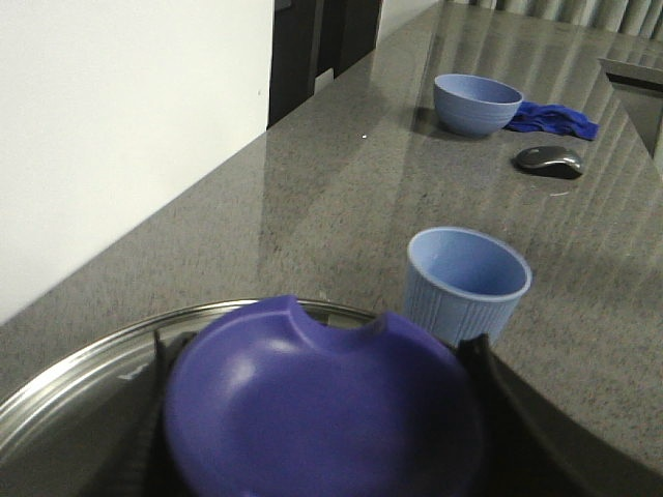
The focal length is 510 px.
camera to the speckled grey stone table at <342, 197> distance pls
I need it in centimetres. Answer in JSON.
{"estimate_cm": 61.1}
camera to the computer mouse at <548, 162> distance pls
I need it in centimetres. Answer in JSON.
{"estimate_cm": 73.1}
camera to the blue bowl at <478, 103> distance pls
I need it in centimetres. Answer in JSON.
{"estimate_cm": 77.6}
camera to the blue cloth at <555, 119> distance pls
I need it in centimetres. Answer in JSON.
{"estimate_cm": 91.3}
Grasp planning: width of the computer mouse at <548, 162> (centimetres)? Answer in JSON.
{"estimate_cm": 4.3}
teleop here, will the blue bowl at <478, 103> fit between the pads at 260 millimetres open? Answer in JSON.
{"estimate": true}
